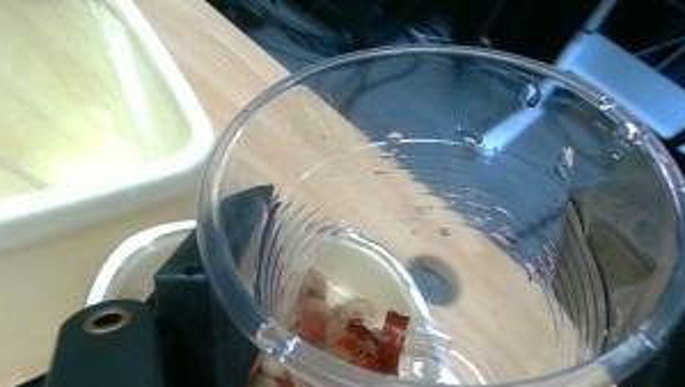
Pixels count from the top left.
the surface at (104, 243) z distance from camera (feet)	0.7
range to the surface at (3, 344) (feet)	0.8
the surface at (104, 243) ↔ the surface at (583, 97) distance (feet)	0.7
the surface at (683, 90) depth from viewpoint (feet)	5.1
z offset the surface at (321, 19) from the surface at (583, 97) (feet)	5.0
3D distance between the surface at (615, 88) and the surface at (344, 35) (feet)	3.1
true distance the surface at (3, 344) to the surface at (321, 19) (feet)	5.0
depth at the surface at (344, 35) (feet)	5.5
